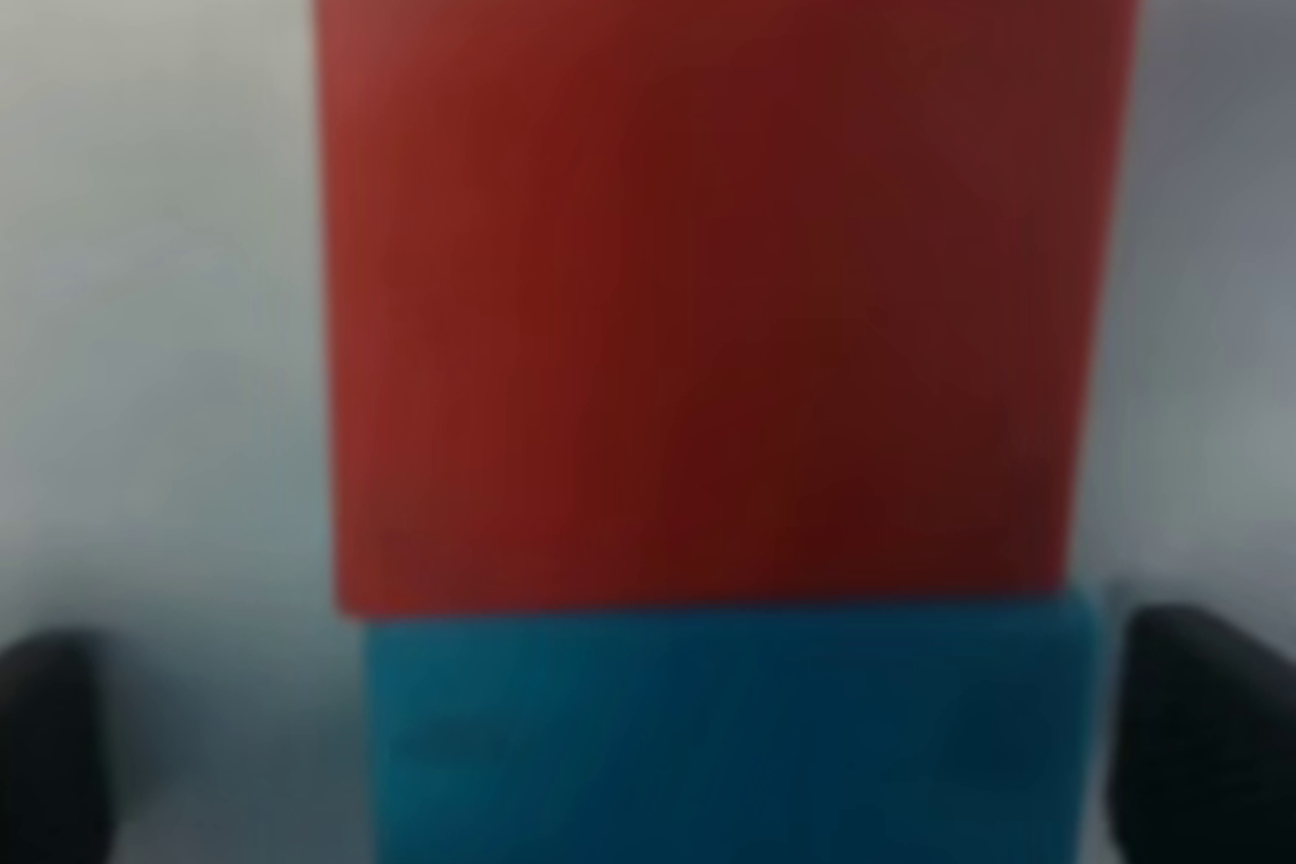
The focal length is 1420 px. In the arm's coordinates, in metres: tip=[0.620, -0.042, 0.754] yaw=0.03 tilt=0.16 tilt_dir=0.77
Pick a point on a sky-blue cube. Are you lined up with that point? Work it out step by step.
Sky-blue cube: pixel (730, 756)
Where the gripper would land: (591, 704)
Error right in the picture ~ 0.009 m
Error up in the picture ~ 0.001 m
Picture right, in the arm's axes = (cos(yaw), sin(yaw)) = (cos(0.03), sin(0.03)) = (1.000, 0.030)
Picture up, in the arm's axes = (-sin(yaw), cos(yaw)) = (-0.030, 1.000)
Move = error right * picture right + error up * picture up = 0.009 * (1.000, 0.030) + 0.001 * (-0.030, 1.000) = (0.009, 0.001) m
New position = tip + move = (0.620, -0.042) + (0.009, 0.001) = (0.629, -0.041) m
Distance to move = sqrt(0.009**2 + 0.001**2) = 0.009 m
Lined up (within 0.02 m)? 0.009 < 0.02, so yes
